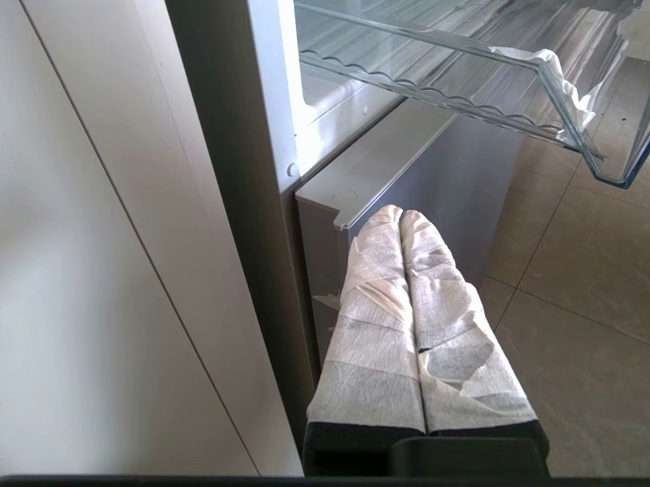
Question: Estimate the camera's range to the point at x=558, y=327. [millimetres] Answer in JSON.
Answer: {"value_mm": 1149}

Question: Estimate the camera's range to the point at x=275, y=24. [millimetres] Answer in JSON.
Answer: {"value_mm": 277}

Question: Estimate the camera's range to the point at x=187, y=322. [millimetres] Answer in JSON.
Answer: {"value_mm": 348}

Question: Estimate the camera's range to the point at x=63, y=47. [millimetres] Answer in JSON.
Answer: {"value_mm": 208}

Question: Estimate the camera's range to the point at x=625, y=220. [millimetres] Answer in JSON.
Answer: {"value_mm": 1406}

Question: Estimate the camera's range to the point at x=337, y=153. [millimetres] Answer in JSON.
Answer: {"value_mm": 399}

